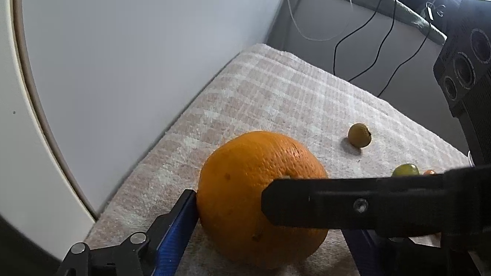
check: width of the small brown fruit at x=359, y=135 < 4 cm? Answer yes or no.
yes

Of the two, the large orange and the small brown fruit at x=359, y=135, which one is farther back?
the small brown fruit

